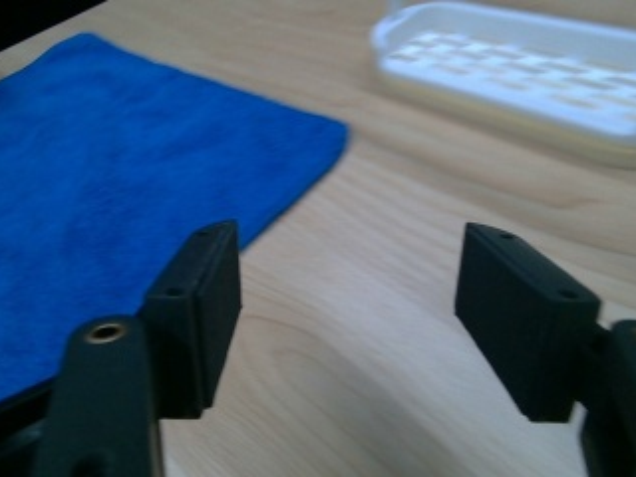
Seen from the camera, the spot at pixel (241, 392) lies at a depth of 5.8 in.
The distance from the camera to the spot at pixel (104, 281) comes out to 7.4 in.
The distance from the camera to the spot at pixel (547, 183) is 7.3 in.
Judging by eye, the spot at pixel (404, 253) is 6.8 in from the camera.
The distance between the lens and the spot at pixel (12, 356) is 6.6 in.
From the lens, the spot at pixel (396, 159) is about 8.3 in away.
